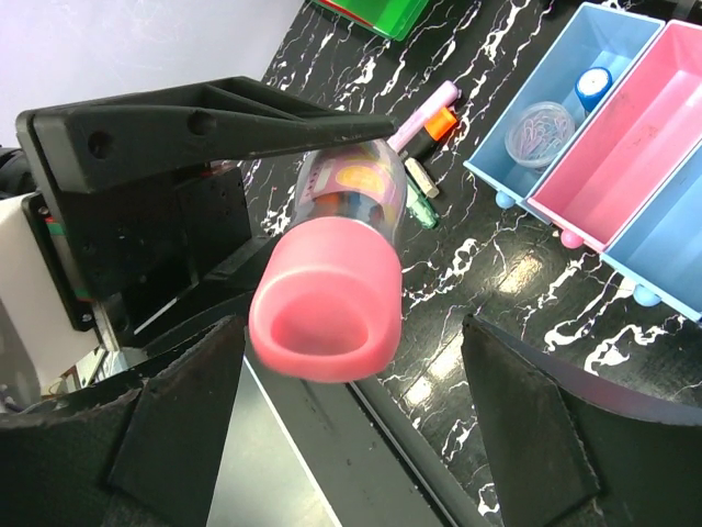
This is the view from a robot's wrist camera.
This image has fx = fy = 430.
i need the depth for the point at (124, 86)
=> 70.1 centimeters
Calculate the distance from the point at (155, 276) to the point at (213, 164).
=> 5.9 centimeters
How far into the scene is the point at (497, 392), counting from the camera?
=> 11.2 centimeters
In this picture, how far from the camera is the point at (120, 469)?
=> 7.2 centimeters
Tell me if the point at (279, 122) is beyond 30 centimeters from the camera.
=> No
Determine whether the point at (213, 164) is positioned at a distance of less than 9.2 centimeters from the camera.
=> No
